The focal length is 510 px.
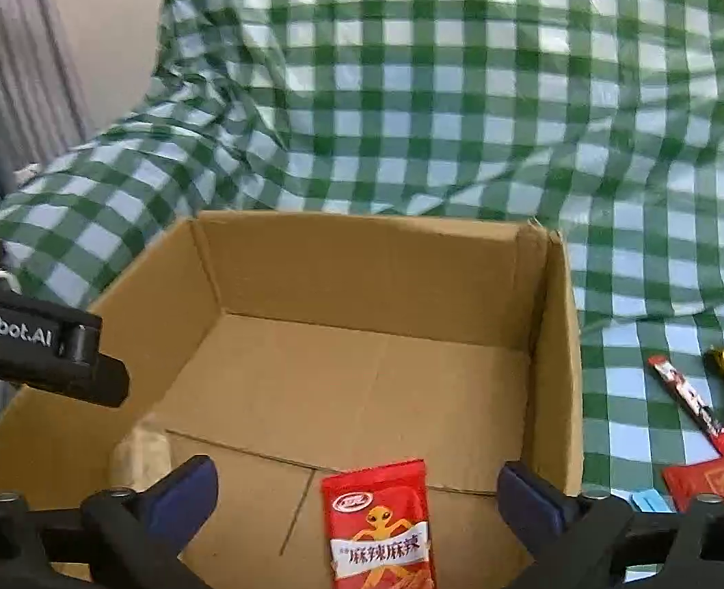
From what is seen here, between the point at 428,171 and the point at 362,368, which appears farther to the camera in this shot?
the point at 428,171

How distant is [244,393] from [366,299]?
0.377 ft

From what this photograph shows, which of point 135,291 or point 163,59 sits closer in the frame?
point 135,291

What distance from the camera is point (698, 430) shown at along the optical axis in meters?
0.311

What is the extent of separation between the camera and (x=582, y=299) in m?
0.442

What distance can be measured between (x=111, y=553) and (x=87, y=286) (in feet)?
1.214

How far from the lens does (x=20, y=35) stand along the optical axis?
70.5cm

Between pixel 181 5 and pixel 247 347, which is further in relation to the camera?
pixel 181 5

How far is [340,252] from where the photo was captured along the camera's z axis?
36.9 cm

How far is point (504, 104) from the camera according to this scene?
54.4 cm

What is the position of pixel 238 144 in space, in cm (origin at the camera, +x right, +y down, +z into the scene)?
(-14.9, -18.5, 59.8)

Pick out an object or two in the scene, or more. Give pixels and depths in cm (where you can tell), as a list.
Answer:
- pale pack (145, 449): 29.3 cm
- red square packet (719, 490)
- red snack pack (381, 538): 25.0 cm

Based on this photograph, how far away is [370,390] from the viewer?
35.4cm

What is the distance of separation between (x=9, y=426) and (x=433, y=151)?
20.02 inches

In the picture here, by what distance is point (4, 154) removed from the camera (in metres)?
0.694

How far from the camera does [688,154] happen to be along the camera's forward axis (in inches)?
17.72

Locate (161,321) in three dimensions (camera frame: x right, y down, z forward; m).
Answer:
(-0.149, 0.018, 0.362)

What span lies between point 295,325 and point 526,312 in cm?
18.5
